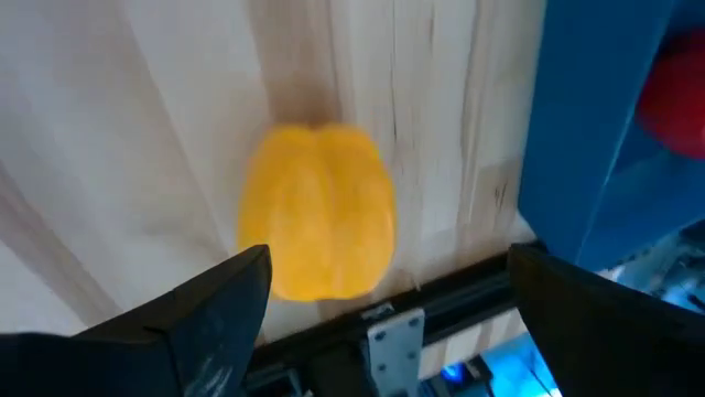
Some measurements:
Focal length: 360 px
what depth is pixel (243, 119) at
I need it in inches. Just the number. 6.6
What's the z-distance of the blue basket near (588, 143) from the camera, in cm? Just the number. 19.3
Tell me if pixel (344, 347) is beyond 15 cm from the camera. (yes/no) yes
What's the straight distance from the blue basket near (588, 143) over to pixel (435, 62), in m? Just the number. 0.095
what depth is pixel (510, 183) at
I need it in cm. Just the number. 27.3
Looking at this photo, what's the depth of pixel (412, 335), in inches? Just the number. 12.0
